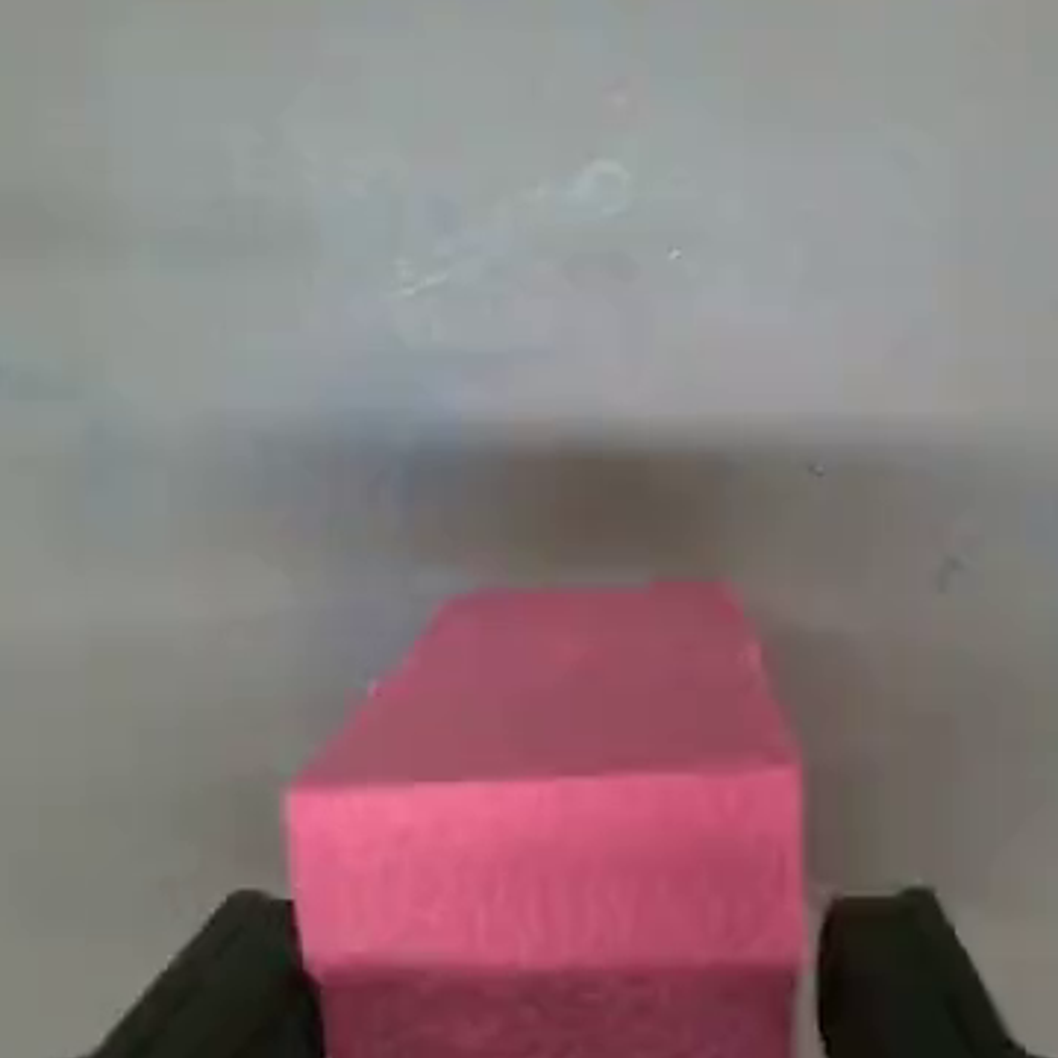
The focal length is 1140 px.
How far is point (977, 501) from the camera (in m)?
0.25
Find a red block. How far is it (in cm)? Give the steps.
Location: (565, 933)
Edge pixels: (297, 928), (808, 897)
Apparent span = √((808 - 297)² + (928 - 897)²) = 512 px
True span ≈ 5.2 cm
Distance from the camera = focal length · true span / apparent span = 1140 · 5.2 / 512 = 11.6 cm
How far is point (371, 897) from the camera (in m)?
0.12
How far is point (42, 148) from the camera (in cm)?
22.8
